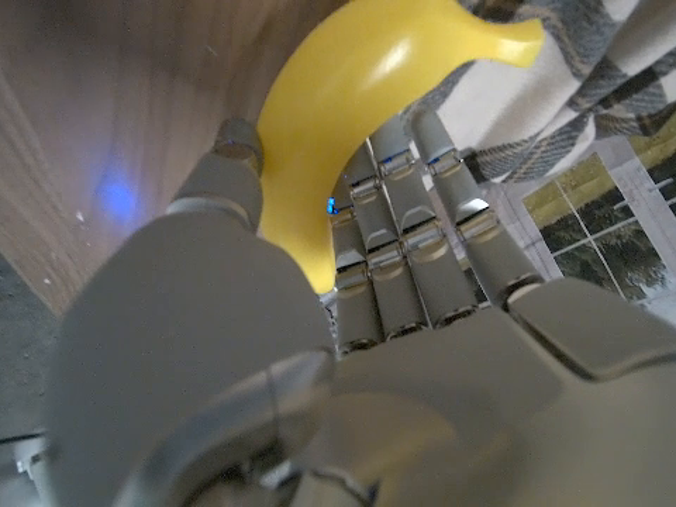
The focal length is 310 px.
Question: Work out whether point (2, 357) or point (61, 210) is the more distant one.
Answer: Point (2, 357)

Question: Work out whether point (547, 104) or point (3, 158) is the more distant one.
Answer: Point (547, 104)

Question: Work out whether point (638, 249) or point (148, 85) is the more distant one.
Answer: Point (638, 249)

Question: What distance is point (509, 220) from the camera at? No need to be exact.
Answer: 27 in

